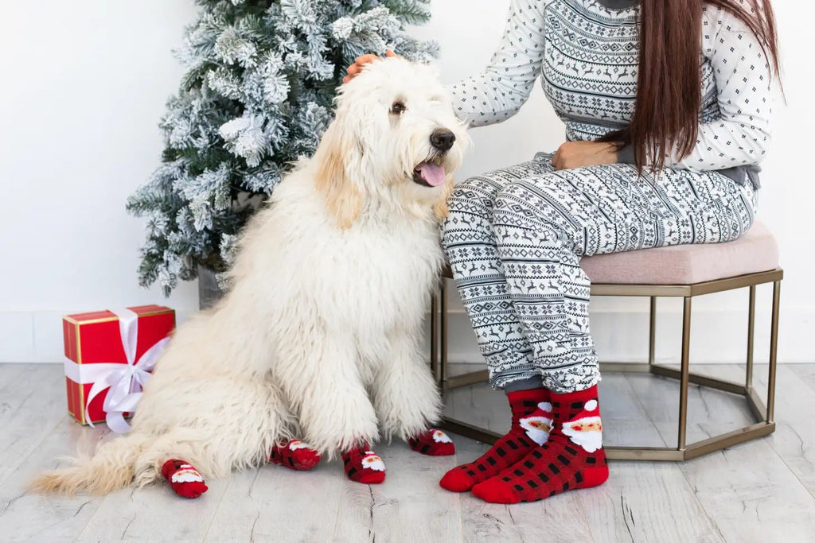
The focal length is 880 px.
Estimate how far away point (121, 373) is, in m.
2.271
